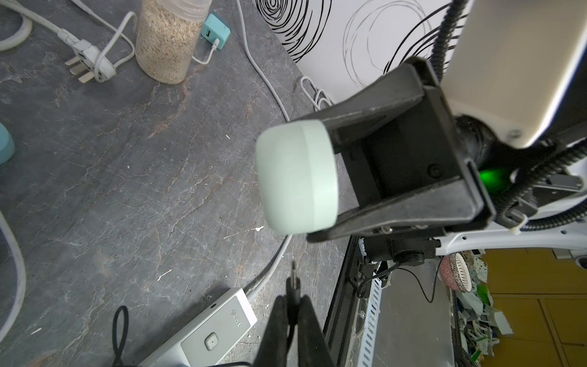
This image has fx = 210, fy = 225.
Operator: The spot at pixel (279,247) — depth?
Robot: ~33.6 cm.
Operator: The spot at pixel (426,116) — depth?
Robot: ~11.3 cm.
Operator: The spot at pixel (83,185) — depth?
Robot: ~21.0 cm.
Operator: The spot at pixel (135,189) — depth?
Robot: ~23.7 cm.
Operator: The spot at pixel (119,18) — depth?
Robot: ~28.9 cm.
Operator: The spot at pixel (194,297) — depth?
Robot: ~24.0 cm.
